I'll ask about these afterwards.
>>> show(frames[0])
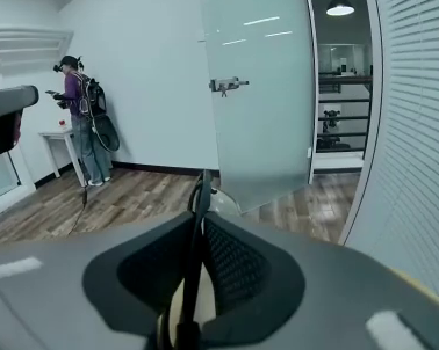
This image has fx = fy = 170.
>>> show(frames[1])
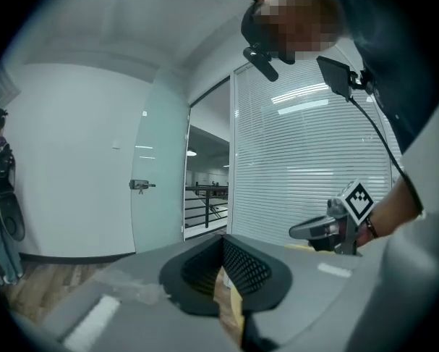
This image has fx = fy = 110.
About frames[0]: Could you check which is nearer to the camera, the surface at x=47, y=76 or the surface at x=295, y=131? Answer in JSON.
{"answer": "surface at x=295, y=131"}
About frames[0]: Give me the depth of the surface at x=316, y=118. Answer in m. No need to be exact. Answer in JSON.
{"answer_m": 1.4}
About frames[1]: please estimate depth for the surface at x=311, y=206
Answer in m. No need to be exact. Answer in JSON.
{"answer_m": 0.5}
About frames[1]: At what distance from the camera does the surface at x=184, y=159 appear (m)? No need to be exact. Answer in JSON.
{"answer_m": 1.6}
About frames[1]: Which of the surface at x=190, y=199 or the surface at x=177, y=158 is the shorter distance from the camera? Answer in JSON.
{"answer": "surface at x=177, y=158"}
